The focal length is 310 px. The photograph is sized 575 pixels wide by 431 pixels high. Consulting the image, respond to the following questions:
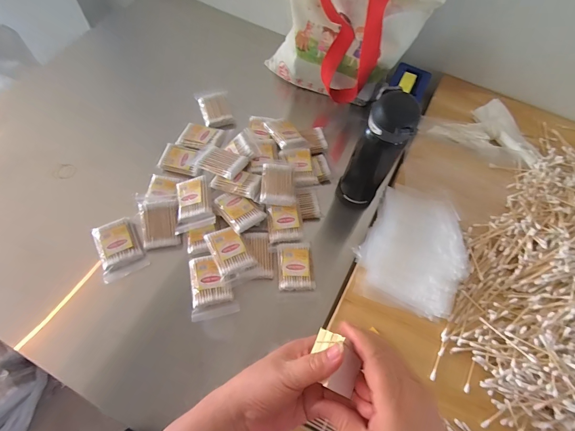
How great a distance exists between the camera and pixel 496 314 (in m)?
0.41

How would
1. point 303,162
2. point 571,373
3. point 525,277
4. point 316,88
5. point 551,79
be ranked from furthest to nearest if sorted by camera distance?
point 551,79
point 316,88
point 303,162
point 525,277
point 571,373

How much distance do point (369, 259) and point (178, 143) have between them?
0.40 meters

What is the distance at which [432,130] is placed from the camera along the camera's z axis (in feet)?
1.81

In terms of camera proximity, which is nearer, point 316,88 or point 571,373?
point 571,373

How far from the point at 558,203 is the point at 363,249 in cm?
29.5

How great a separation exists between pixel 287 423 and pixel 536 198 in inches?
18.63

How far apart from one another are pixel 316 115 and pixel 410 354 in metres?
0.51

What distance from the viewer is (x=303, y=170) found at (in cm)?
54.4

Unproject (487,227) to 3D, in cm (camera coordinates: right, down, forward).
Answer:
(30.7, 1.9, 47.9)

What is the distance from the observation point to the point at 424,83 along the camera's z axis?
0.58m

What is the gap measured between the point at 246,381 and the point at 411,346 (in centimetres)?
23.6

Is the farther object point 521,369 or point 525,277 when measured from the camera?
point 525,277

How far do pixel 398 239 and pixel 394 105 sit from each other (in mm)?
185

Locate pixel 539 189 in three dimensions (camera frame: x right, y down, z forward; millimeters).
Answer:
(386, -39, 479)

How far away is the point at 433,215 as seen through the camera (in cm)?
47.7

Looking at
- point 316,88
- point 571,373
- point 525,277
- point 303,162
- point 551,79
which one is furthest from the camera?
point 551,79

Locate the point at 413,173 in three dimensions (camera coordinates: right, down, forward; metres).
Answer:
(0.213, -0.071, 0.529)

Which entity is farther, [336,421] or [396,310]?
[396,310]

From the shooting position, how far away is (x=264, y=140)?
0.56m

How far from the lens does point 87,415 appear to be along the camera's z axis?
81.8cm

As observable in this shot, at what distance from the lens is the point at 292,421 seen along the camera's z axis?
0.29 meters

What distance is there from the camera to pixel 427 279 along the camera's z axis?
424mm
